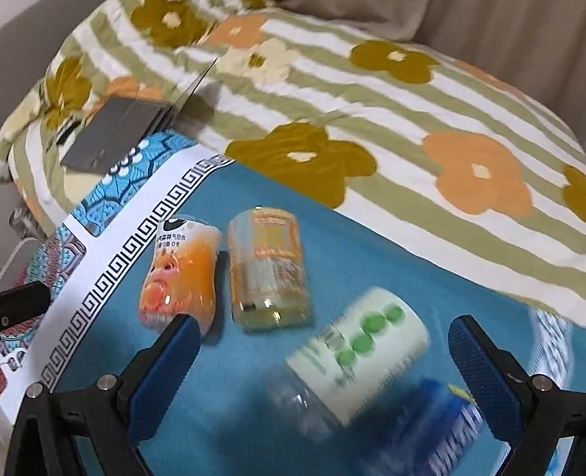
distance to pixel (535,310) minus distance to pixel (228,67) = -0.51 m
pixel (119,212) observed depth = 0.29 m
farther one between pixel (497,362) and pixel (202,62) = pixel (202,62)
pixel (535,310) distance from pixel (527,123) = 0.74 m
